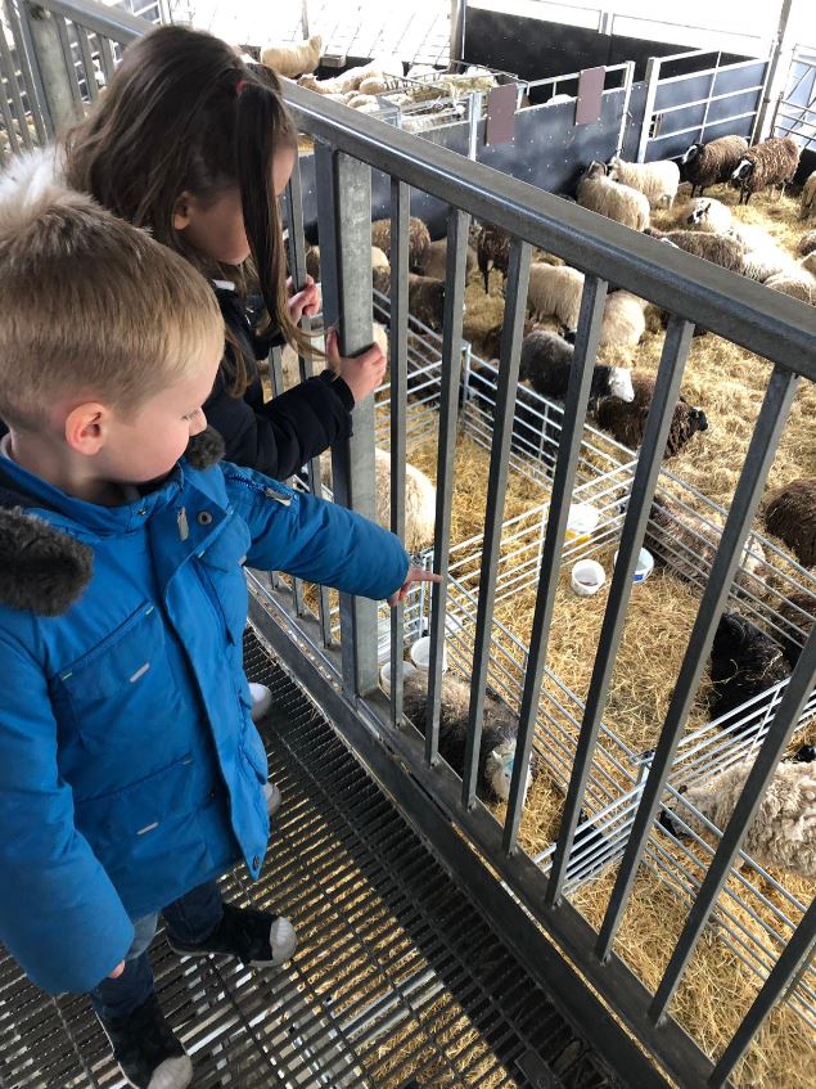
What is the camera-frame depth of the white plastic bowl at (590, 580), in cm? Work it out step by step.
Edge pixels: (588, 558), (588, 597)
Actual size across the view ≈ 15.6 cm
Apparent size = 597 − 558 = 39 px
Focal length ≈ 850 px
Depth = focal length × actual size / apparent size = 850 × 15.6 / 39 = 340.0 cm
